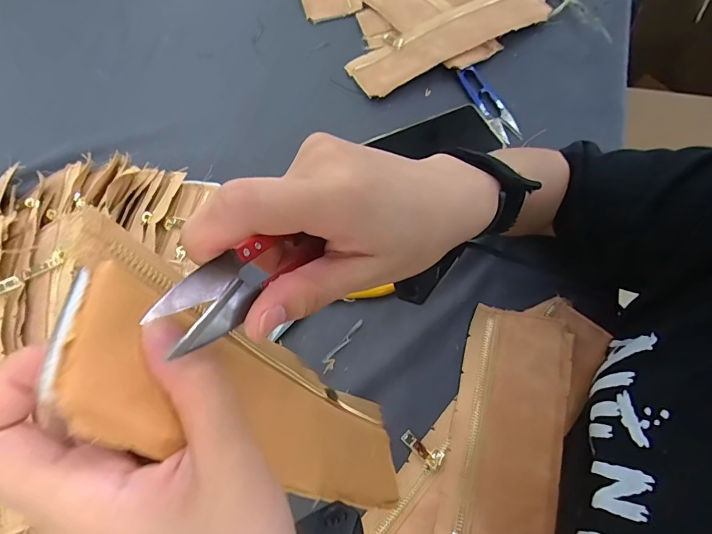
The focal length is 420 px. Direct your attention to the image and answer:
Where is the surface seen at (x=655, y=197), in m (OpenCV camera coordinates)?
(0.199, -0.046, 0.280)

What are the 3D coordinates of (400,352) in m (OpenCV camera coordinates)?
(0.040, 0.077, 0.378)

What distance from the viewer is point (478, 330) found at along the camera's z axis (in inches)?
14.46

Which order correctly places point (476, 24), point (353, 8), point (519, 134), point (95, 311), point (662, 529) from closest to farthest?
point (95, 311) → point (662, 529) → point (519, 134) → point (476, 24) → point (353, 8)

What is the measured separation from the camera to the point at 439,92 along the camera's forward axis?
1.637 ft

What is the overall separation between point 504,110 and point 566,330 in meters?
0.260

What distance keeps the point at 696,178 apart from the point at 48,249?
19.33 inches

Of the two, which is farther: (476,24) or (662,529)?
(476,24)

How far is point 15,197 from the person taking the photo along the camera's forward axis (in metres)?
0.456

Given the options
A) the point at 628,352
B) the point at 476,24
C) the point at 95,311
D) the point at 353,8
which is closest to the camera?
the point at 95,311

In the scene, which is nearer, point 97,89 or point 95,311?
point 95,311

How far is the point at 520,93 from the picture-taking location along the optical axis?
476 mm

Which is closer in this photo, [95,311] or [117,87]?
[95,311]

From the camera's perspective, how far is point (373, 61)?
1.695 feet

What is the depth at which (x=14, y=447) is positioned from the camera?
111 millimetres

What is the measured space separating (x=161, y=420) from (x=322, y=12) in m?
0.579

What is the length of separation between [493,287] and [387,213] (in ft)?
0.840

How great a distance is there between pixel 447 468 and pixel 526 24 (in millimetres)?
511

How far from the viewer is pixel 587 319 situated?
0.358 meters

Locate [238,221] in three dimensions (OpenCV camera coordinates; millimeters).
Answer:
(-36, -14, 131)

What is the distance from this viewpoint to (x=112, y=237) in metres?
0.148

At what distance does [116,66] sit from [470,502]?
2.187ft

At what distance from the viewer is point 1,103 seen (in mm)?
579
